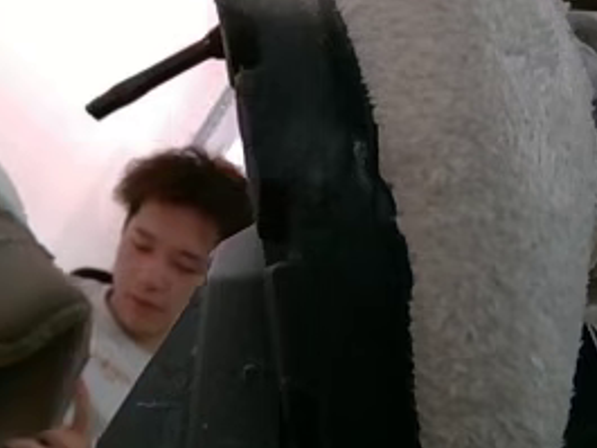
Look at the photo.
The camera depth at the spot at (x=406, y=21) is 2.8 inches.
The spot at (x=366, y=61) and the spot at (x=568, y=352) are 1.1 inches apart.
Seen from the camera, the spot at (x=568, y=352) lies at a depth of 2.6 inches.
The depth of the spot at (x=420, y=260) is 2.5 inches.
In camera coordinates, the spot at (x=496, y=235) has a depth of 2.5 inches.
The distance from the camera to the spot at (x=366, y=61) is 2.8 inches.
